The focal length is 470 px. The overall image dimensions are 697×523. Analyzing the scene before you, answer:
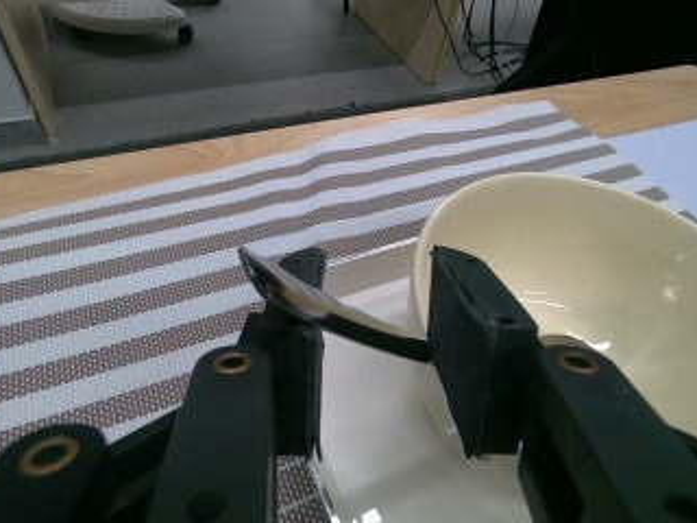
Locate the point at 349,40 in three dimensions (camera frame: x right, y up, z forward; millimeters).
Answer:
(2, 809, 1725)

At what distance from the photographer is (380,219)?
0.829 ft

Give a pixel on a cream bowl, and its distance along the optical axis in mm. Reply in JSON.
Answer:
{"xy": [628, 295], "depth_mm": 189}

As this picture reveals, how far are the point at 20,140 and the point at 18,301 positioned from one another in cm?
121.1

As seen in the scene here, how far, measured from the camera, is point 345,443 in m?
0.17

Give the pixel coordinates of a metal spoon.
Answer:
(329, 314)

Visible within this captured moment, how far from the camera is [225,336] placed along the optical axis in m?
0.20

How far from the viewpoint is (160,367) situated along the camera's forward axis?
0.18 meters

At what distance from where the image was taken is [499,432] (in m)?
0.08

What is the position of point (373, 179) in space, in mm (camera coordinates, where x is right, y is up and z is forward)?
(14, 47, 274)

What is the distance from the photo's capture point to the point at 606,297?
194 millimetres

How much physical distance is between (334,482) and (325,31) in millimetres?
1835

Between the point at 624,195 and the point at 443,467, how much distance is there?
12.2 cm

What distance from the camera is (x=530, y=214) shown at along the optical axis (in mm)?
185

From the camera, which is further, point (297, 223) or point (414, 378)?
point (297, 223)

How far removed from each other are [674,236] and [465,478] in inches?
4.57

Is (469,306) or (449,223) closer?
(469,306)

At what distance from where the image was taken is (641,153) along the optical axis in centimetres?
32.9

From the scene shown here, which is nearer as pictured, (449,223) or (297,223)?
(449,223)
